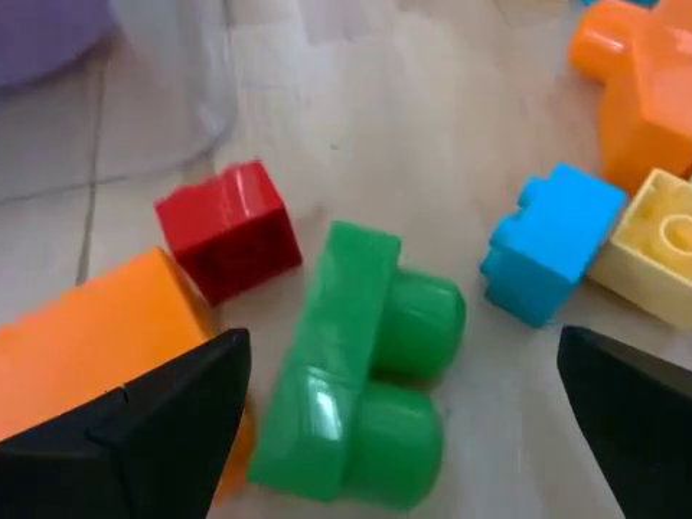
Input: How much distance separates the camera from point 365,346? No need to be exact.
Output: Roughly 10 cm from the viewpoint.
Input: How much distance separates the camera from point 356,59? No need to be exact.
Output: Roughly 20 cm from the viewpoint.
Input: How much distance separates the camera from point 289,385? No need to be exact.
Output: Roughly 10 cm from the viewpoint.
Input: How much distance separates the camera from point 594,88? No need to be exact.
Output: Roughly 18 cm from the viewpoint.
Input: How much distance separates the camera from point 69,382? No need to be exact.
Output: Roughly 10 cm from the viewpoint.
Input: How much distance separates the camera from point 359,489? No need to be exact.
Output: Roughly 10 cm from the viewpoint.
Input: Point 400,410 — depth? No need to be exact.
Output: Looks like 10 cm.
